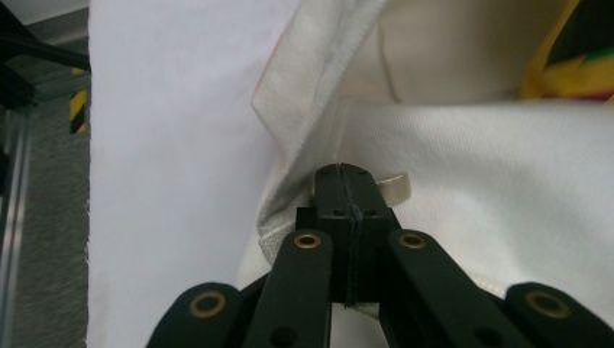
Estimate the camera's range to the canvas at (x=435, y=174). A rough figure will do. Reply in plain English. The canvas at (x=435, y=174) has a depth from the camera of 5 inches.
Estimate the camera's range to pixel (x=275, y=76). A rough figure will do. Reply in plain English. Pixel (x=275, y=76) has a depth from the camera of 5 inches.
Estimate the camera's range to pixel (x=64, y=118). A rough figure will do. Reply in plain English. Pixel (x=64, y=118) has a depth from the camera of 41 inches.
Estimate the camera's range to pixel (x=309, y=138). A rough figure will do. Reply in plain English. Pixel (x=309, y=138) has a depth from the camera of 4 inches.
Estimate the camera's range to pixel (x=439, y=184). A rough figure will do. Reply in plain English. Pixel (x=439, y=184) has a depth from the camera of 5 inches.
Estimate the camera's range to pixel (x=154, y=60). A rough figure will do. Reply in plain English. Pixel (x=154, y=60) has a depth from the camera of 8 inches.
